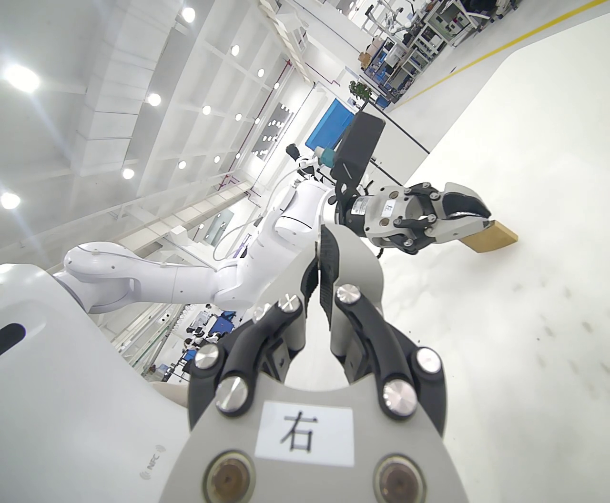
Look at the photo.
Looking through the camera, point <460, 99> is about 2.62 m away.
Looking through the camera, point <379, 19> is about 4.72 m away.
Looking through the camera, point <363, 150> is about 0.21 m away.
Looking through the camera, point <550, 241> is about 0.19 m away.
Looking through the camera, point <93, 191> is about 3.28 m away.
